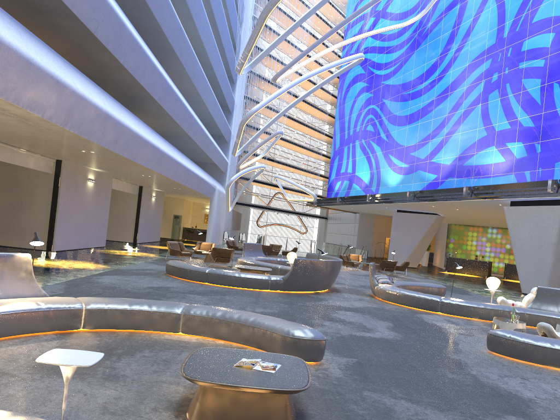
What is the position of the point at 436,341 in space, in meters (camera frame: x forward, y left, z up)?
(8.75, -2.83, -2.08)

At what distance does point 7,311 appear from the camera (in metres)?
5.90

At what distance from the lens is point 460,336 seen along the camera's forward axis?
950 cm

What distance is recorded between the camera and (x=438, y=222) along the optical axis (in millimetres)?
35010

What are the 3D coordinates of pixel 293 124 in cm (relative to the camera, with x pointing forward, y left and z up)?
(5638, -156, 1182)

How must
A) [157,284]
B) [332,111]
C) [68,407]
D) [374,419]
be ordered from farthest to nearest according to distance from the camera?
[332,111], [157,284], [374,419], [68,407]

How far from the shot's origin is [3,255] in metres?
6.57

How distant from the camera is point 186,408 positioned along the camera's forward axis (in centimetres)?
439

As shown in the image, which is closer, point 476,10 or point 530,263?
point 530,263

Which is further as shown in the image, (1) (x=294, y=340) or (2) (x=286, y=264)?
(2) (x=286, y=264)

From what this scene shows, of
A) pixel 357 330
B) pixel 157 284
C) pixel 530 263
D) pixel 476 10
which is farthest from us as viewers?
pixel 476 10

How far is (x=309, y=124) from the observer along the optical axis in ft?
188

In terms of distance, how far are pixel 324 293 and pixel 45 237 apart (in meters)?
10.9

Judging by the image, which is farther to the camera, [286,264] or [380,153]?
[380,153]

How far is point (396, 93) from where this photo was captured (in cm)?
3384

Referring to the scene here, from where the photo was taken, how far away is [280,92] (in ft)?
86.8

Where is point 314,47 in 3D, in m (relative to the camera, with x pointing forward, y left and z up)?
(23.51, -1.68, 8.70)

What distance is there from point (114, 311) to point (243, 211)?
5439cm

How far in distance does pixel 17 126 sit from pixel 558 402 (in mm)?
11734

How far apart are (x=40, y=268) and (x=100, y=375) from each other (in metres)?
9.13

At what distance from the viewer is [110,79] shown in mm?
18439

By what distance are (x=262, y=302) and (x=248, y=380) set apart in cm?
705

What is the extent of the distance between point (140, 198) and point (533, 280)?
21.3 metres
